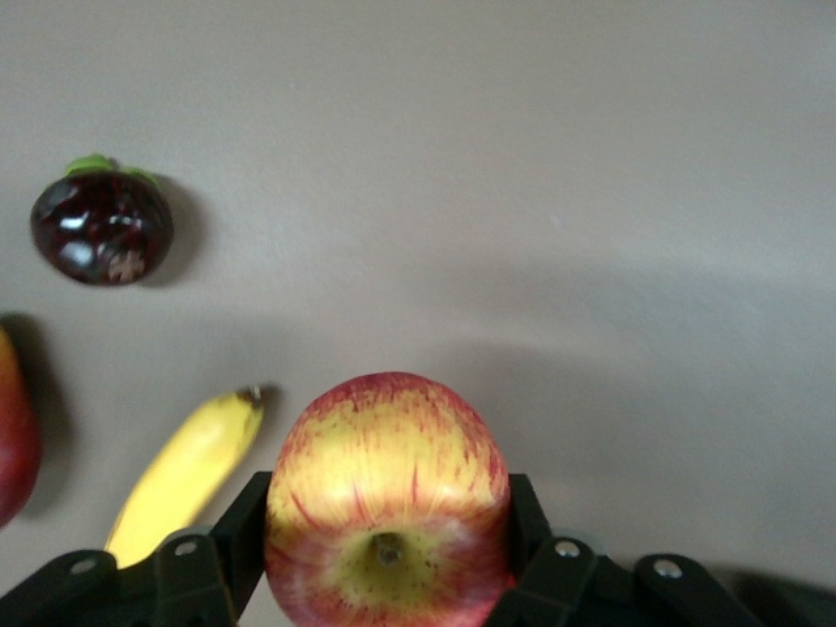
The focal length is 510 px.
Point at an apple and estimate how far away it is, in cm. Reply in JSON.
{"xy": [387, 504], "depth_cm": 11.7}
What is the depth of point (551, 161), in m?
0.280
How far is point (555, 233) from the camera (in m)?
0.285
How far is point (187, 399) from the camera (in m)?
0.294
